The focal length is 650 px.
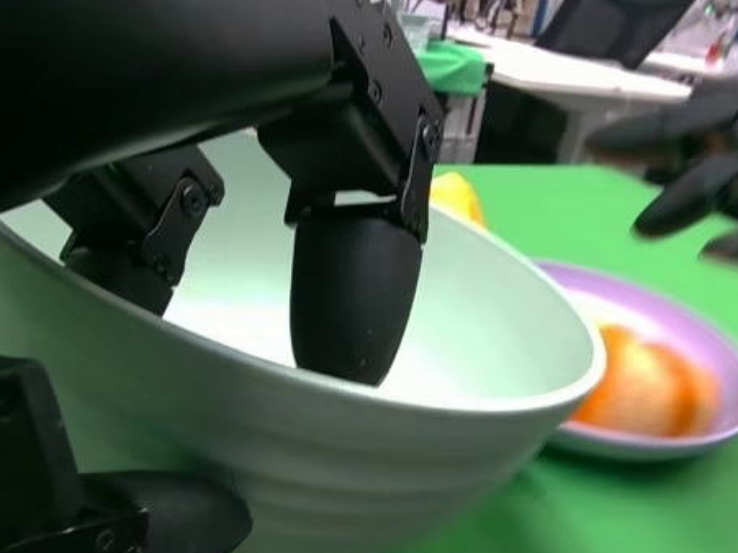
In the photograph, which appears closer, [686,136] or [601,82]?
[686,136]

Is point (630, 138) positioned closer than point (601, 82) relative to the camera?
Yes

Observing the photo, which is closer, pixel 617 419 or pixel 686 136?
pixel 686 136

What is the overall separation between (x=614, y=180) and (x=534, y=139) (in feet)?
2.761

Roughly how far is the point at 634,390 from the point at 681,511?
6.8cm

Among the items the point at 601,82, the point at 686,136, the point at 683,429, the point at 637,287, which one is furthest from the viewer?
the point at 601,82

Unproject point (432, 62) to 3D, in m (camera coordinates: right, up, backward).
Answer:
(0.106, 0.359, -1.077)

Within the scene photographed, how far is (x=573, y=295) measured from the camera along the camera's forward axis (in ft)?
1.535

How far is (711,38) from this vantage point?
261.4 centimetres

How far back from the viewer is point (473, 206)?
1.284 feet

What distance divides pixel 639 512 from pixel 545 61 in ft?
4.648

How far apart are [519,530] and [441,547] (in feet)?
0.122

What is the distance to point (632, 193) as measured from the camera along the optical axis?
772 millimetres

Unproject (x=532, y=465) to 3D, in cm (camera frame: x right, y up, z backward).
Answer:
(7.8, -9.0, -31.1)

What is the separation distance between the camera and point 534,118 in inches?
62.83

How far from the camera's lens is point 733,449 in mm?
344

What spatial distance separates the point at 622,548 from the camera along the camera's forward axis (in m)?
0.272

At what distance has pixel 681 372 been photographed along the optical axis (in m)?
0.358

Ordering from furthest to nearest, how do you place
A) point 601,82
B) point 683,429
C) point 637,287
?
point 601,82 > point 637,287 > point 683,429

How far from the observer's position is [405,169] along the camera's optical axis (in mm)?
119

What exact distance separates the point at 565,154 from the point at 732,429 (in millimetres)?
1218

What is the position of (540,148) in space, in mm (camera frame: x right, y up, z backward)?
(428, 322, -1617)

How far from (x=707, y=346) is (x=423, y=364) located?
0.895 ft
